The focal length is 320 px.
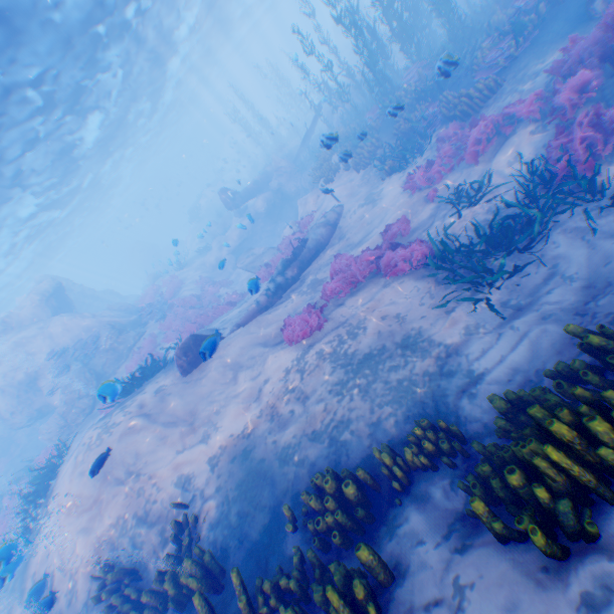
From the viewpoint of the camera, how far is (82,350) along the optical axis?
20.6 metres

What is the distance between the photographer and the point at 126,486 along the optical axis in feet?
27.3

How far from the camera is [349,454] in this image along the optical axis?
6.14 m

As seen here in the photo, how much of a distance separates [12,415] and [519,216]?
27.8 m

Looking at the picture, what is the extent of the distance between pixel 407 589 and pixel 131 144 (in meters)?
45.1

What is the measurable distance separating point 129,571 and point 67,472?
4.23 m

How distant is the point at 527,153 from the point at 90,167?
3524cm

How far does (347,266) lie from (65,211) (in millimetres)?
37153

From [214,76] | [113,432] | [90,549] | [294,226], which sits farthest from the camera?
[214,76]

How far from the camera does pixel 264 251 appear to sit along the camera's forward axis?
1849 centimetres

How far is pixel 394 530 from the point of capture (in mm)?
4525

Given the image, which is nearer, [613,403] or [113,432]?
[613,403]

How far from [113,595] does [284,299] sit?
8.85 m

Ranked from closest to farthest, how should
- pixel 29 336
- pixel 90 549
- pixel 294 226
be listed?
1. pixel 90 549
2. pixel 294 226
3. pixel 29 336

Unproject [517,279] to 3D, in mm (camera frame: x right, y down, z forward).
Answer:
(4405, -575, 6762)

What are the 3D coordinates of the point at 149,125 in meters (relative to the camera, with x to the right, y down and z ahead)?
(-18.46, -21.31, 37.36)

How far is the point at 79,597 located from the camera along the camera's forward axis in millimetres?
7624

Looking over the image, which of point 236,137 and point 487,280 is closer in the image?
point 487,280

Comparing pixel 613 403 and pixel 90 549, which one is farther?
pixel 90 549

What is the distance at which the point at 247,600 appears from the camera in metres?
4.30

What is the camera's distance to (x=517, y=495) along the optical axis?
3428 millimetres

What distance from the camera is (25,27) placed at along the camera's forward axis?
11204 mm

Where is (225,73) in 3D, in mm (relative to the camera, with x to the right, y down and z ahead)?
(-14685, -42095, 57570)
